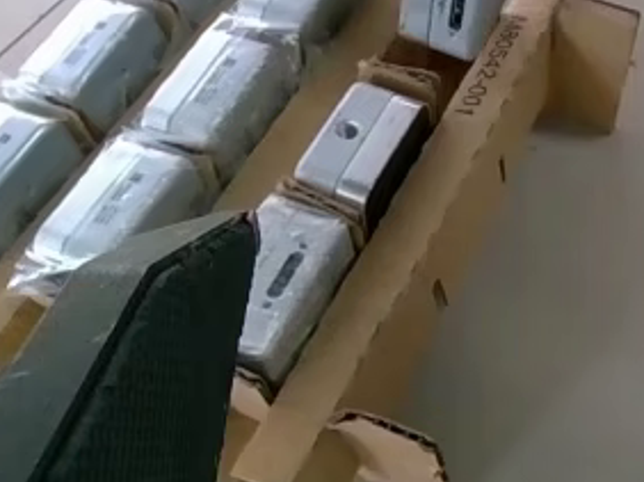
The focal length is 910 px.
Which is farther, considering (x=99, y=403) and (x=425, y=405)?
(x=425, y=405)

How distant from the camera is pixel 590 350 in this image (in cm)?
24.1

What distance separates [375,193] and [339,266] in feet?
0.070

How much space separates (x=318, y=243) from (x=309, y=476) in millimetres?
54

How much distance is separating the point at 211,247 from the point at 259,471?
4.84 inches

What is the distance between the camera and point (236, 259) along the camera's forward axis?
9.9 centimetres

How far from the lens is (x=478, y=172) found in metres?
0.247

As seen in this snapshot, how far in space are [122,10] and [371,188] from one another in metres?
0.107

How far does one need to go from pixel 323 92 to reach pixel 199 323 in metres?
0.185

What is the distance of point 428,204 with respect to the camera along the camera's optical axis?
236mm

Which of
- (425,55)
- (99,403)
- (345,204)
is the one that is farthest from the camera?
(425,55)

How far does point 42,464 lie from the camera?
0.210 feet

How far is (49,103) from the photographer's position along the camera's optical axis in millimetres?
264

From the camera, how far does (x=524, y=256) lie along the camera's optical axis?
26.5cm

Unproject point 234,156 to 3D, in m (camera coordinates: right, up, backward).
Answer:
(-0.023, 0.023, -0.251)

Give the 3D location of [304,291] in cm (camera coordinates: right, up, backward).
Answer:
(-0.3, -1.2, -21.7)

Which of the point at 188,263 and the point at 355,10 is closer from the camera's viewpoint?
the point at 188,263

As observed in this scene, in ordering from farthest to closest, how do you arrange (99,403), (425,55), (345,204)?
1. (425,55)
2. (345,204)
3. (99,403)

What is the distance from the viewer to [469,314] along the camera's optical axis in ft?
0.846

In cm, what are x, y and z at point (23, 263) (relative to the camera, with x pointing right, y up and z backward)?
(-7.2, -0.5, -23.8)

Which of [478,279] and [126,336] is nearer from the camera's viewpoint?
[126,336]

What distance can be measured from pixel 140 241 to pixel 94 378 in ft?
0.081

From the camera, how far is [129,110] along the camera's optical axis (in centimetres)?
27.7
